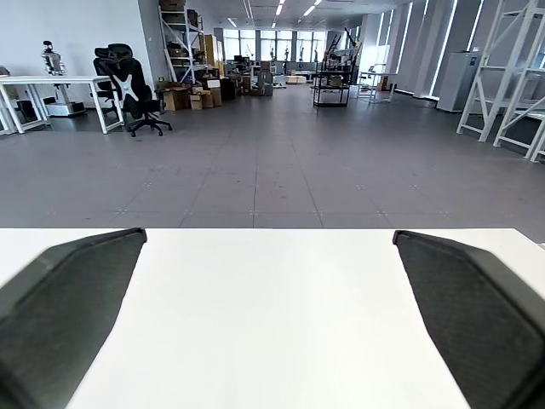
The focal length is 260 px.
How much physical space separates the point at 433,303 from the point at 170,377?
24.9cm

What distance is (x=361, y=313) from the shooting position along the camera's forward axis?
0.303 metres

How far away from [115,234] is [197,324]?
9.27 inches

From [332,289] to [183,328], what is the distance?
184 mm

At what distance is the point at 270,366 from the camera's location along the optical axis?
25.0 cm

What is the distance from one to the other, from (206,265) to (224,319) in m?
0.096

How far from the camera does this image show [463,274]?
0.215ft

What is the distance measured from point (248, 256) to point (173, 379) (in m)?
0.181

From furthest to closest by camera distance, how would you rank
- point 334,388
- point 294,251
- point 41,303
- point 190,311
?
point 294,251 → point 190,311 → point 334,388 → point 41,303

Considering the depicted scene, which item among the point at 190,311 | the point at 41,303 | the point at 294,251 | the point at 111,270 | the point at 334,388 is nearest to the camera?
the point at 41,303

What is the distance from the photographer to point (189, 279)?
0.347 metres

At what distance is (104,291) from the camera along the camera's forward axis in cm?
7.7

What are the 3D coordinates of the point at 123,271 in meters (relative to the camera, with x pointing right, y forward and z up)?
(-0.050, 0.087, -0.017)

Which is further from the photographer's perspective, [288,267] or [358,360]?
[288,267]

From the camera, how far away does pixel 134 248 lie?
0.093 m

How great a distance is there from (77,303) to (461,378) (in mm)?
99

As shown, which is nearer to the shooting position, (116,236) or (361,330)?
(116,236)

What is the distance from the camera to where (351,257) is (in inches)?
15.17

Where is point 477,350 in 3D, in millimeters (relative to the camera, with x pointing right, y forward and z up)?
(48, 60, -31)

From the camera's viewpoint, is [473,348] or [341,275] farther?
[341,275]

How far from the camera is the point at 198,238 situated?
1.387 ft

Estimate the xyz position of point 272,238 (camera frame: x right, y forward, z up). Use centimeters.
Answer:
(0.2, 42.5, -3.0)

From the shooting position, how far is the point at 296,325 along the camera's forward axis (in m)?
0.289
